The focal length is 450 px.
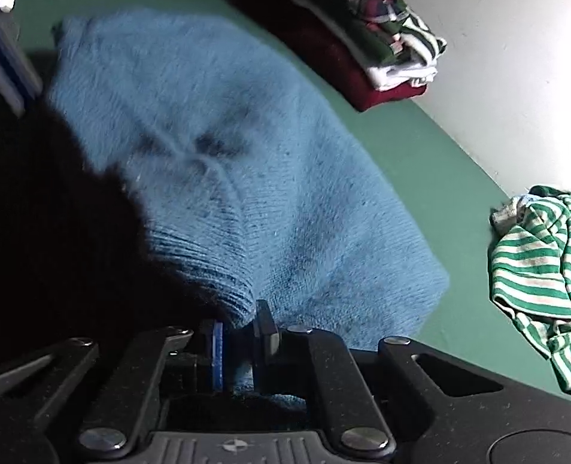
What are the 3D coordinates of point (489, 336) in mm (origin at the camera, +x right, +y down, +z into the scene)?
(190, 98, 374)

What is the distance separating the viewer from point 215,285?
0.118 m

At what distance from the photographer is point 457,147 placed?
68.1cm

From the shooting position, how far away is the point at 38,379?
7.2cm

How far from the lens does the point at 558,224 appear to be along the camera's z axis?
18.24 inches

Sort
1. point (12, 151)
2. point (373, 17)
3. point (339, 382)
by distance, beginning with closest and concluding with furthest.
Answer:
point (339, 382) → point (12, 151) → point (373, 17)

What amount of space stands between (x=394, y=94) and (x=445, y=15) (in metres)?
0.203

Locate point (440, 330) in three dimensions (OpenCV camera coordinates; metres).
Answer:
(0.126, 0.080, 0.338)

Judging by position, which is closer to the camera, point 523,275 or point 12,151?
point 12,151

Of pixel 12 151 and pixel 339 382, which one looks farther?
pixel 12 151

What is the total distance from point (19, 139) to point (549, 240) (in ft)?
1.710

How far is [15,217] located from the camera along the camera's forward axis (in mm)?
199

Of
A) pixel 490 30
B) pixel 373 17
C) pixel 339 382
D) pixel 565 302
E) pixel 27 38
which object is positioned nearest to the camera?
pixel 339 382

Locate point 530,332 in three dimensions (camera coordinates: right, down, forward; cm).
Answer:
(26.1, 10.9, 41.4)

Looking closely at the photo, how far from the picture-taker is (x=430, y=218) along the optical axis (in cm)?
45.3

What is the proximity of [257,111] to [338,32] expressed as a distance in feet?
1.299

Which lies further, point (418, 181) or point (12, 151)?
point (418, 181)

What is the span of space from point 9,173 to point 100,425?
20.9 cm

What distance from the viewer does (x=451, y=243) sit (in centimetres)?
44.4

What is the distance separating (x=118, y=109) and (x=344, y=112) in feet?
1.239

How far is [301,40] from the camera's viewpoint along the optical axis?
0.543 metres

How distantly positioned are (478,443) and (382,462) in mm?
15

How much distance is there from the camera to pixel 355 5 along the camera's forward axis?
18.91 inches
